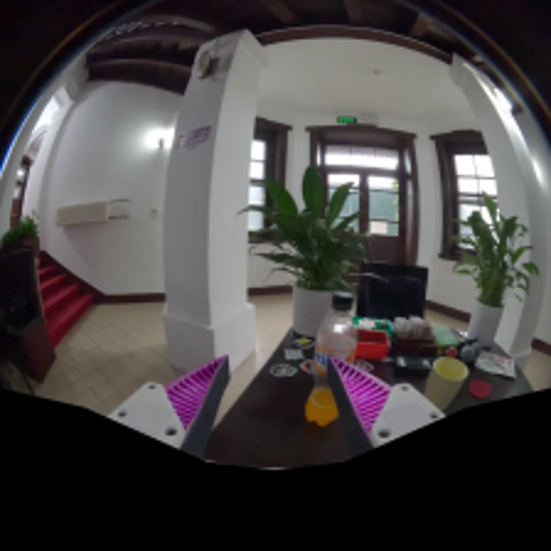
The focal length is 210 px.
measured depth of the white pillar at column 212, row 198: 119.7 centimeters
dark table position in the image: column 259, row 424
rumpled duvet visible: no
